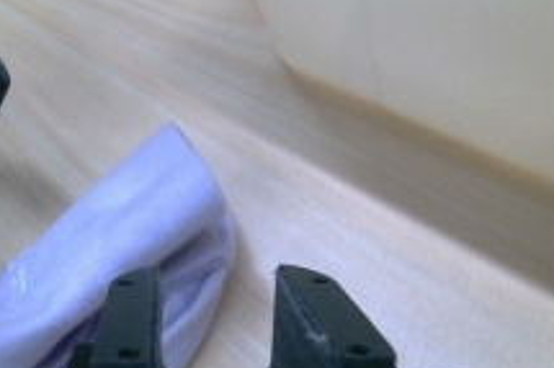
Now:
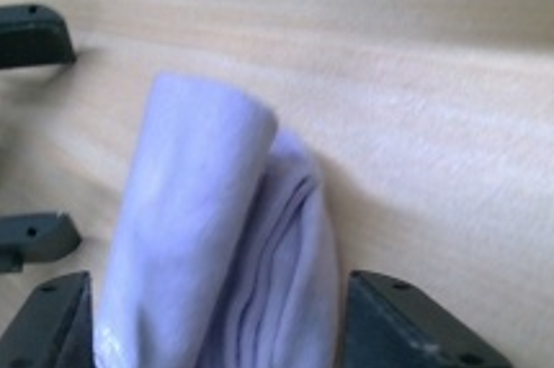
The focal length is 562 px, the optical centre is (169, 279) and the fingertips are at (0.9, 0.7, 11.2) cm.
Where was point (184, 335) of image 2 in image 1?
[74, 309]
